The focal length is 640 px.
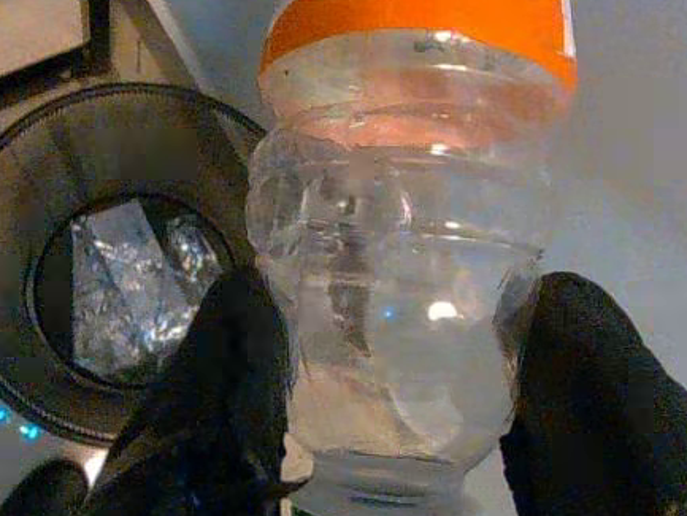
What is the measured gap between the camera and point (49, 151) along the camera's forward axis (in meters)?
0.50

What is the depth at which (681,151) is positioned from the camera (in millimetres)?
241

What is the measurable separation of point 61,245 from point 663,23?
0.55 metres

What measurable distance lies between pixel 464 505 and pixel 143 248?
1.934 feet

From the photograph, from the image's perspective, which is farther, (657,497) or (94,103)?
(94,103)

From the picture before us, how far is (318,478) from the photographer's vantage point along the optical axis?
87 mm

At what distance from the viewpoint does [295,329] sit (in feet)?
0.30

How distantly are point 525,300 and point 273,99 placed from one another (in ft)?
0.16

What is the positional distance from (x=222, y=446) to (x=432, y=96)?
0.167 ft

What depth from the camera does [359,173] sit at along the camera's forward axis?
0.09 metres

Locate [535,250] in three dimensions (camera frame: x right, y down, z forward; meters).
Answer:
(0.027, -0.001, 0.090)

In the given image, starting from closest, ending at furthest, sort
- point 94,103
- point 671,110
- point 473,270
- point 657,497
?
point 657,497
point 473,270
point 671,110
point 94,103

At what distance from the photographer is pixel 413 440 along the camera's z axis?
87 millimetres

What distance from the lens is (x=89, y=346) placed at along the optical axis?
0.61 m

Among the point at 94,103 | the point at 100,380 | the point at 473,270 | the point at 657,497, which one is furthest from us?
the point at 100,380

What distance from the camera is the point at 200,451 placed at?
2.56 inches

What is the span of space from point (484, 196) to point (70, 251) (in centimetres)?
59.8

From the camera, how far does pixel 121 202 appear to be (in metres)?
0.64

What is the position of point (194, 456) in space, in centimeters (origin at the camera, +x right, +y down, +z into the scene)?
(-1.5, 2.0, 6.5)

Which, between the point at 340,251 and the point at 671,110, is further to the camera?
the point at 671,110

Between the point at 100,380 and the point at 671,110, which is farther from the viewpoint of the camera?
the point at 100,380

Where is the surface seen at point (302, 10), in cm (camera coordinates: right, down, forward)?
(-0.6, -3.5, 9.1)

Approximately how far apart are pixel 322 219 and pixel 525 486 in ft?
0.14
